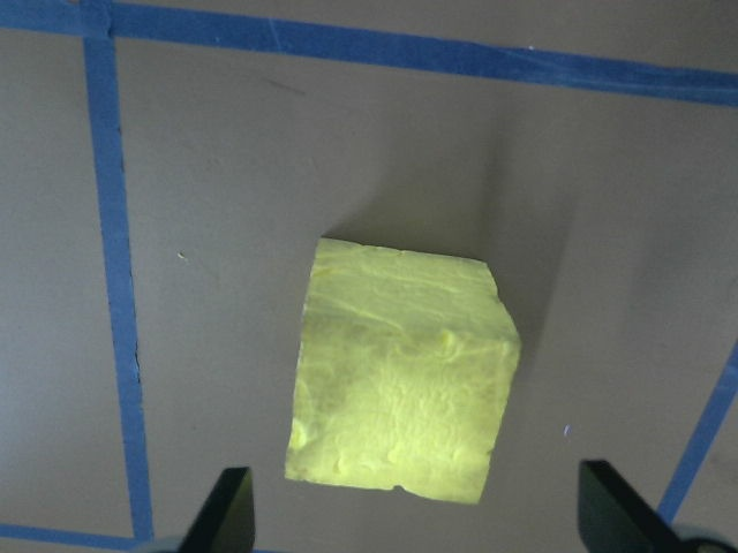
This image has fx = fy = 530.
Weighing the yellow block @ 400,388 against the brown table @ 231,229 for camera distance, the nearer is the yellow block.
